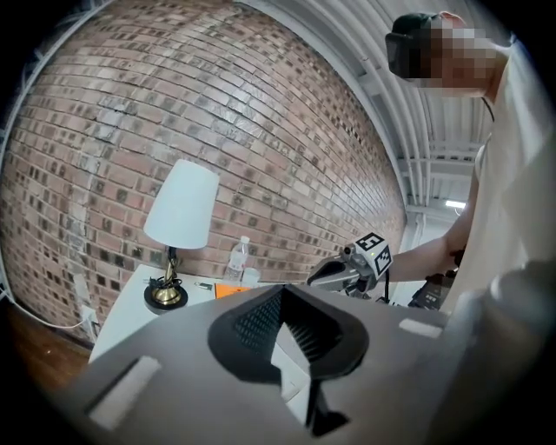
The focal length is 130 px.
Checking: how far is the spot at (255,259) from my camera right now in centimetres? No need to be exact. Return JSON. -> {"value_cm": 60}
Checking: how far is the lamp located at (178,226) from my camera right now in centimetres? No need to be exact. Return JSON. -> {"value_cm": 22}
Checking: how far is the spot at (201,176) from my camera right now in centimetres? No need to be exact. Return JSON. -> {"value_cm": 24}
Checking: how far is the spot at (225,169) from my camera right now in centimetres? No need to be exact. Return JSON. -> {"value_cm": 46}
Checking: how far is the spot at (164,286) from my camera right now in centimetres? No need to be exact. Return JSON. -> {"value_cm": 26}
Checking: how far is the spot at (236,146) from my camera right now in centimetres? No need to be exact. Return JSON. -> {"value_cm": 46}
What's the distance to the spot at (238,138) from the camera position in centimetres? No need to be exact. Return JSON. -> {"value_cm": 46}
In three-dimensional space, how far apart are the lamp located at (178,226) and the spot at (255,259) in centimetres? No need to be exact. Return JSON. -> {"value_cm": 43}
